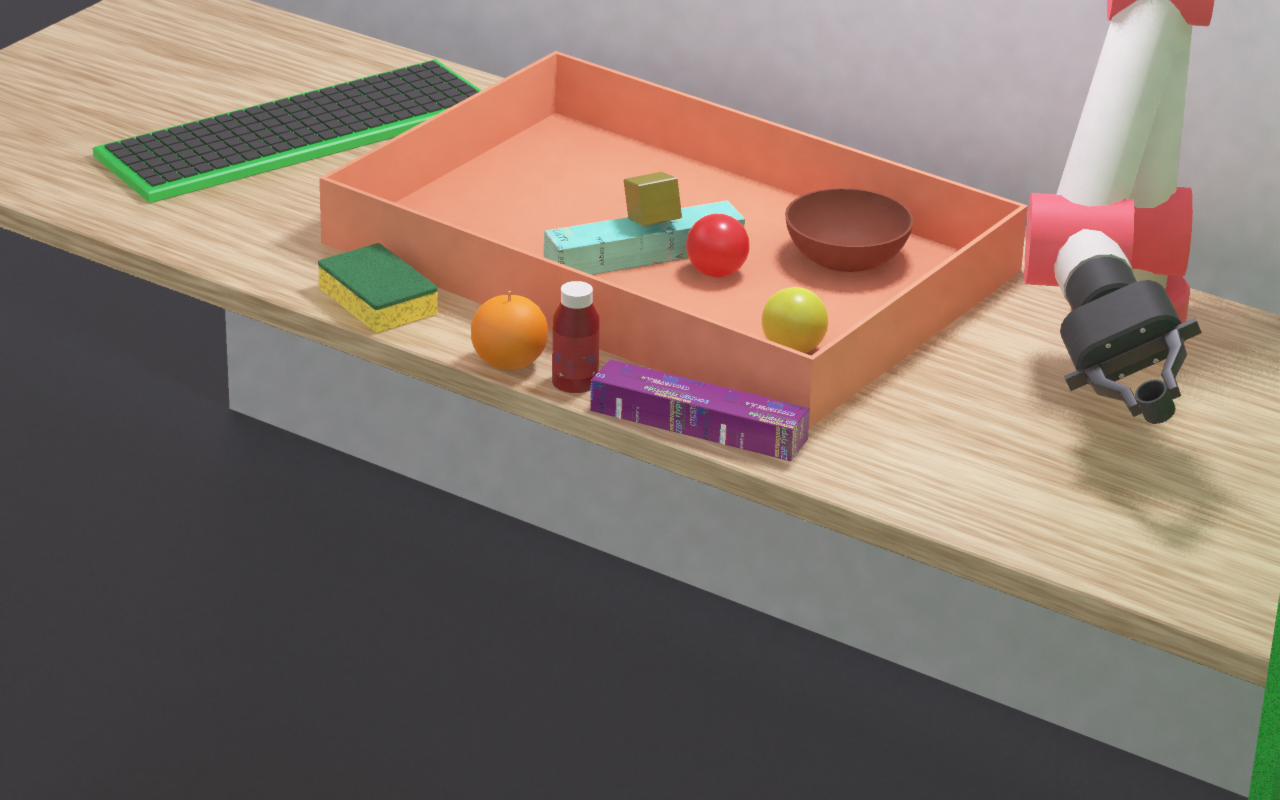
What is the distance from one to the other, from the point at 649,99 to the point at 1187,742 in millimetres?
958

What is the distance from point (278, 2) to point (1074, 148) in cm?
126.0

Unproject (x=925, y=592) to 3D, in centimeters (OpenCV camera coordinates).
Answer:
(33.6, 22.7, 379.8)

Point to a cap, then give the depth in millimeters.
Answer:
(1155, 401), 2877 millimeters

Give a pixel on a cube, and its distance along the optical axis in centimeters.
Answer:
(652, 198), 326.3 centimeters

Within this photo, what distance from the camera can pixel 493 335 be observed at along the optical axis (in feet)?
10.07

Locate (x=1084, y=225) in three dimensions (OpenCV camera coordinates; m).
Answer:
(0.421, -0.165, 3.052)

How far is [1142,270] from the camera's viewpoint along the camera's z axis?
3.18m

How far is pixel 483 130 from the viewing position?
3.49 metres

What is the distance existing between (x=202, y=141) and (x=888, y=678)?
1.04 meters

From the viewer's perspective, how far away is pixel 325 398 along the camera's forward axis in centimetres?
422.9

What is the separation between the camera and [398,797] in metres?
3.62

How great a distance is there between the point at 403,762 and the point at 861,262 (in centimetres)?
85.1

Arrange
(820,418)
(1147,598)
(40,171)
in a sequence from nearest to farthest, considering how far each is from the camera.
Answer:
(1147,598), (820,418), (40,171)

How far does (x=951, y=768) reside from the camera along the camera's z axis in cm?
369.3

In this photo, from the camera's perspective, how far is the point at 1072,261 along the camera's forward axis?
303.0 cm

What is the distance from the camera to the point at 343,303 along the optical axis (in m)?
3.20

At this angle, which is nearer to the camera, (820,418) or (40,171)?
(820,418)

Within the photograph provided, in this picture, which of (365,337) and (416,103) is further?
(416,103)
